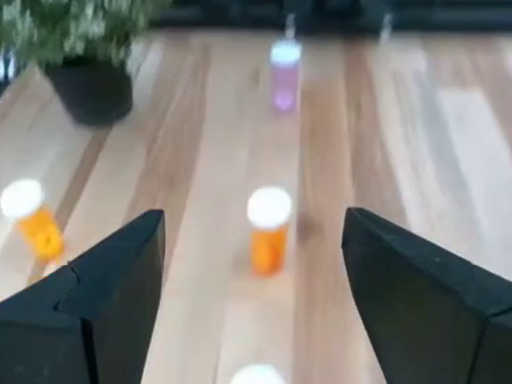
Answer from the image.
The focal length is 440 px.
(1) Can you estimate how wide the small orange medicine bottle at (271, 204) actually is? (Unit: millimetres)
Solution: Best guess: 22 millimetres.
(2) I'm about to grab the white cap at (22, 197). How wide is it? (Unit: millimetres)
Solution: It measures about 29 millimetres.
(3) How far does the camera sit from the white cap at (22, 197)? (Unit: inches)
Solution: Approximately 11.4 inches.
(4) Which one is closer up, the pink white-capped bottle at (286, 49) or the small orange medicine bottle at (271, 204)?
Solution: The small orange medicine bottle.
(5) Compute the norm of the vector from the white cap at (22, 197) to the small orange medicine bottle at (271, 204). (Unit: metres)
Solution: 0.162 metres
